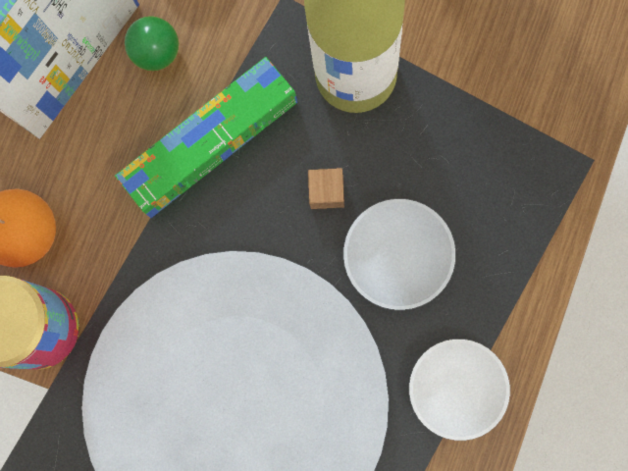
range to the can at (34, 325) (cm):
83.0
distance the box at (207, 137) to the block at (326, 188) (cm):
11.5
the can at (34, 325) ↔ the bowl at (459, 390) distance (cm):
36.7
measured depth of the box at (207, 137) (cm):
92.0
